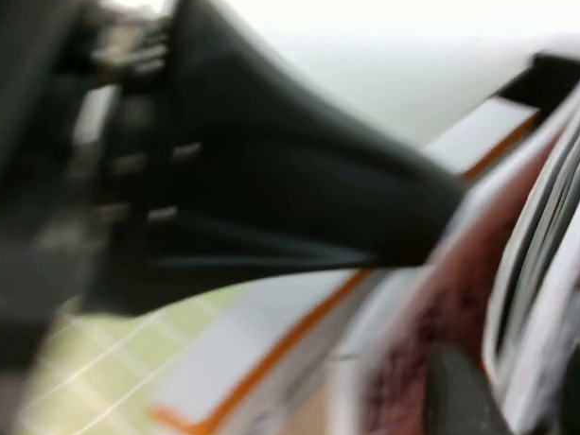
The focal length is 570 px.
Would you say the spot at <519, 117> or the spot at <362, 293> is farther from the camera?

The spot at <519, 117>

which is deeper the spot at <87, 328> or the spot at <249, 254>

The spot at <87, 328>

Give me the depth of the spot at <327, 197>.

125 mm

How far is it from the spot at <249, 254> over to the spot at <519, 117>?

158 mm

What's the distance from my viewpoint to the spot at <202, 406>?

132 mm

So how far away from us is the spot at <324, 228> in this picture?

127 mm

